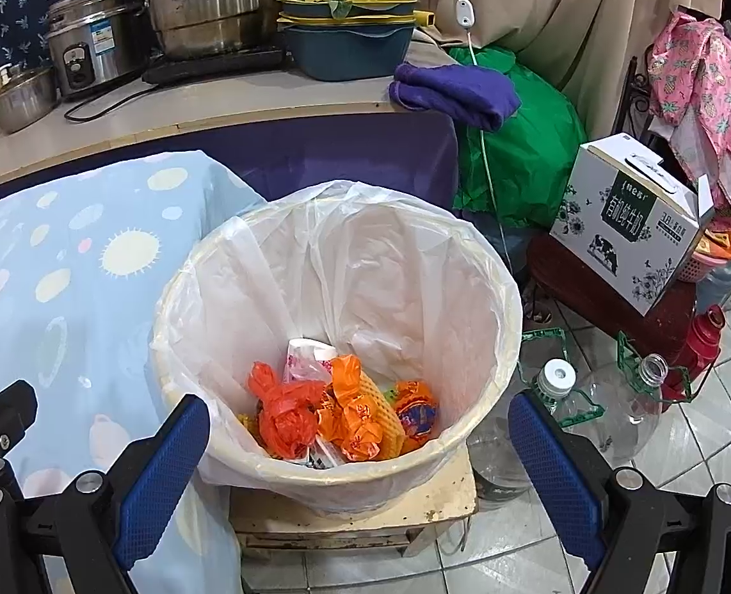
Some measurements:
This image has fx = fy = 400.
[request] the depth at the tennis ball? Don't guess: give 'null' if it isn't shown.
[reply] null
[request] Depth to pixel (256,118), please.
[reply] 0.491 metres.
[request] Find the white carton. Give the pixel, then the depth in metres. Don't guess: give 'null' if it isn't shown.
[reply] (634,219), 0.577 metres
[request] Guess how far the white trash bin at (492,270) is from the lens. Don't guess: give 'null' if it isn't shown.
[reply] 0.282 metres.
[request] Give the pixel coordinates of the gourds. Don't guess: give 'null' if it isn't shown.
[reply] null
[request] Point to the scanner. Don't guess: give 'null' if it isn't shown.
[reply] null
